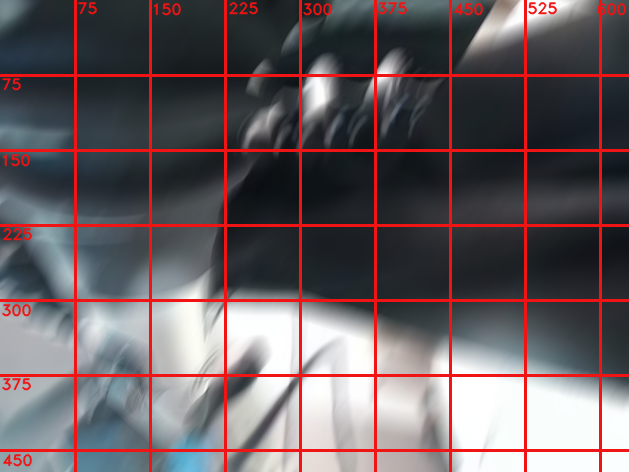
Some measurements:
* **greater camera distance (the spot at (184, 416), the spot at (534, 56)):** spot at (534, 56)
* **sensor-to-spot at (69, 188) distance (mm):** 49
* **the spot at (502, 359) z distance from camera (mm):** 110
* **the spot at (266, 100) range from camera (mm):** 65
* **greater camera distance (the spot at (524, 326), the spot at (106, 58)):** spot at (524, 326)
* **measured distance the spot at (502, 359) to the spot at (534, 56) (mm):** 121
